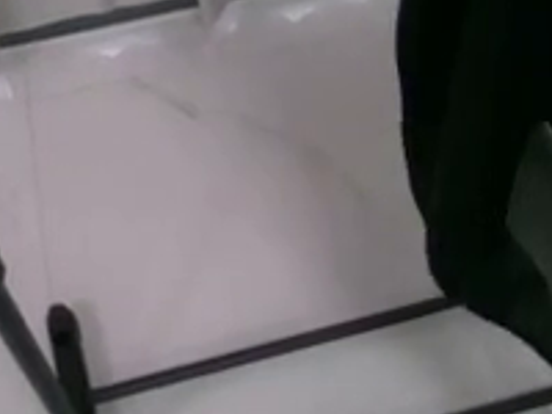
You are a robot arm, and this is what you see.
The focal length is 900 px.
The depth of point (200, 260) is 4.0 ft.
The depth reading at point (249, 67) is 4.6 ft.
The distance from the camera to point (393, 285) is 3.9 ft.
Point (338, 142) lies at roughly 4.3 ft from the camera.
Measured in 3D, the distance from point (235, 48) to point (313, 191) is 1.0 ft.
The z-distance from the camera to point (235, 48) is 4.6 ft.
